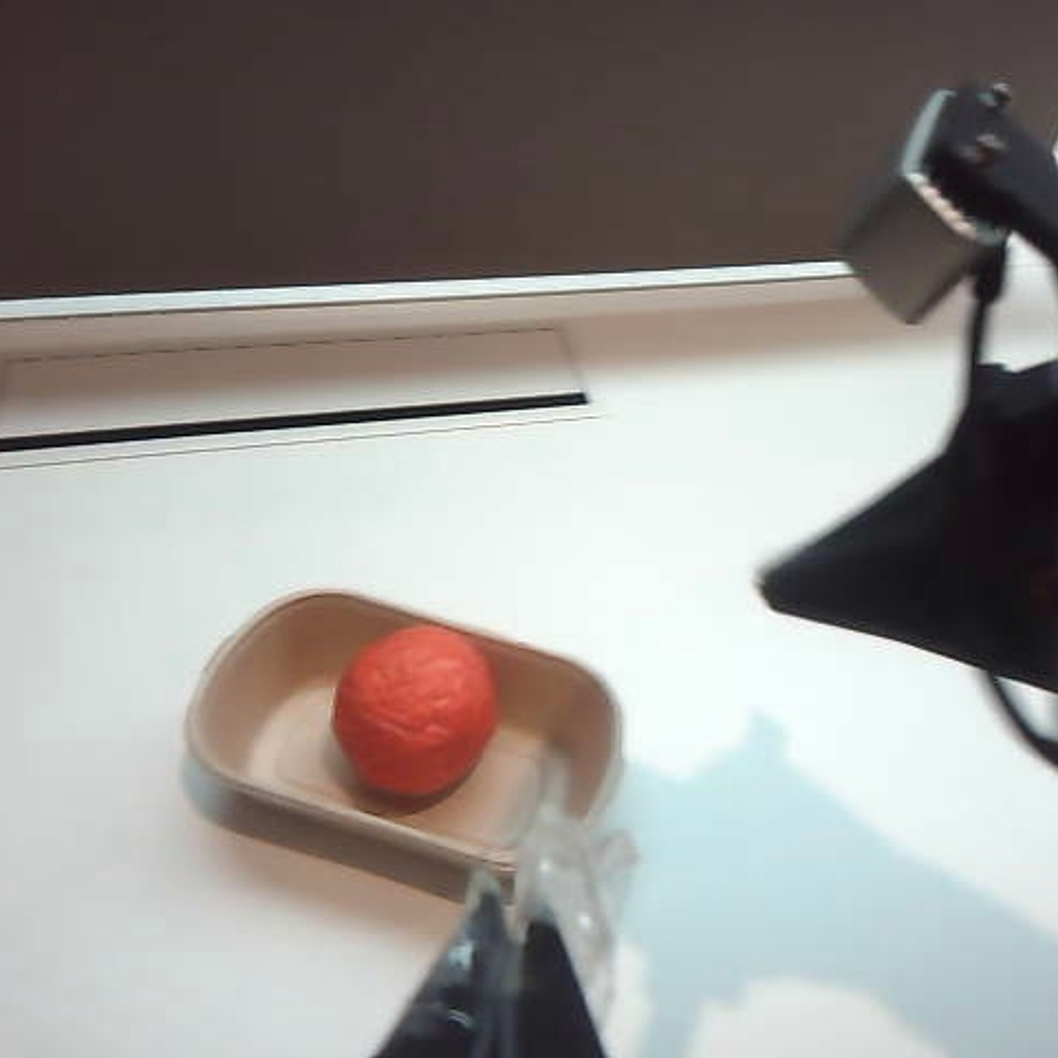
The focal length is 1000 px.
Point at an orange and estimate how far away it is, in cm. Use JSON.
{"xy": [415, 699], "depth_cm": 43.2}
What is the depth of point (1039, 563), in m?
0.221
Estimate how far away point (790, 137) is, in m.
0.733
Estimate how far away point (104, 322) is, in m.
0.711
